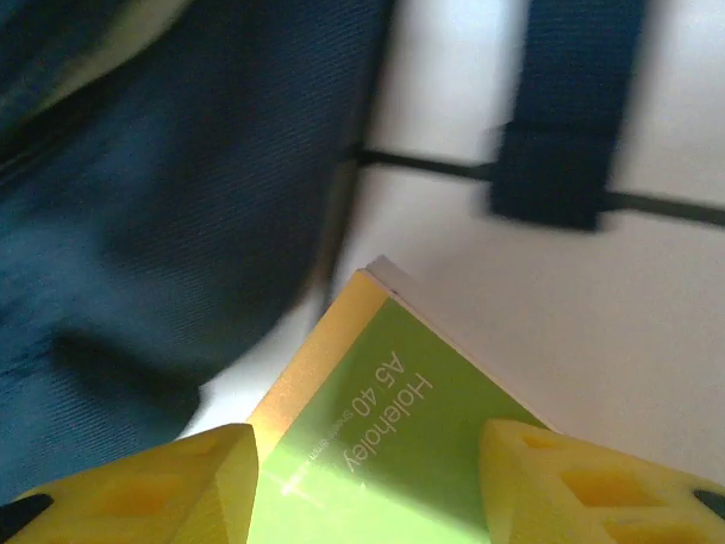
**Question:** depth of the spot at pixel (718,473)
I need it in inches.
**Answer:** 3.3 inches from the camera.

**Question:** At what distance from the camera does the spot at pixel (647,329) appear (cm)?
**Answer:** Around 8.9 centimetres.

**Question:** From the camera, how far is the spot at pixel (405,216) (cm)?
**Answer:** The camera is 10.5 centimetres from the spot at pixel (405,216).

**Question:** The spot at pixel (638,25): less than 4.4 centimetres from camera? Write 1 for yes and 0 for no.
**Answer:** 0

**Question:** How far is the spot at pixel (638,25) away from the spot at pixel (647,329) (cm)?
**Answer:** Roughly 5.6 centimetres in a straight line.

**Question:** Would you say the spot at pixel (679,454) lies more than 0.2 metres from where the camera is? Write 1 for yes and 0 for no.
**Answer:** 0

